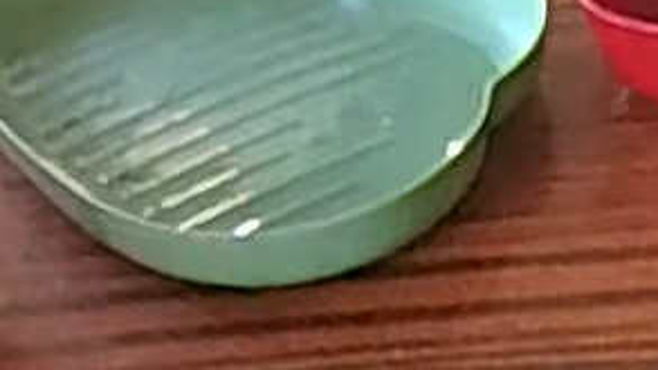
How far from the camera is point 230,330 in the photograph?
54.0 cm

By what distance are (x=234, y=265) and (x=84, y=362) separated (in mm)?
58

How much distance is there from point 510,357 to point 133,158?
6.89 inches

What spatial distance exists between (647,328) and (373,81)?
17.5cm

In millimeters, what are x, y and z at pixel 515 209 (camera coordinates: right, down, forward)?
(61, 8, 563)

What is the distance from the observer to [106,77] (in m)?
0.655

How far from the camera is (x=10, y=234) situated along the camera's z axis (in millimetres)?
593

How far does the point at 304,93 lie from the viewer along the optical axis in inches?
24.94

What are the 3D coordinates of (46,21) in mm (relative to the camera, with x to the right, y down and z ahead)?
(-109, -63, 683)

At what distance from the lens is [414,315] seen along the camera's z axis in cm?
52.5

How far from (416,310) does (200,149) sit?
0.122 metres

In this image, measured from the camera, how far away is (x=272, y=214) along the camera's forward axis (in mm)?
570

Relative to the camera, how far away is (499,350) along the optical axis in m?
0.503

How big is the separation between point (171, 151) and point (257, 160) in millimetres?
33

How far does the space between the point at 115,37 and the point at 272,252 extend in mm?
157

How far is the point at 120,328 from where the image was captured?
21.53 inches

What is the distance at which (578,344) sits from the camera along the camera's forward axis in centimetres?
49.8

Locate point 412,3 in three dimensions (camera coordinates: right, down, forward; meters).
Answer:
(0.032, -0.070, 0.664)
